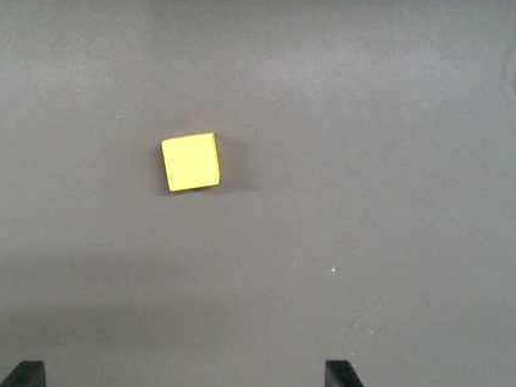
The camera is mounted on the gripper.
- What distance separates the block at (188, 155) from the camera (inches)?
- 18.2 inches
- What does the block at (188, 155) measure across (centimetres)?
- 4.9 centimetres
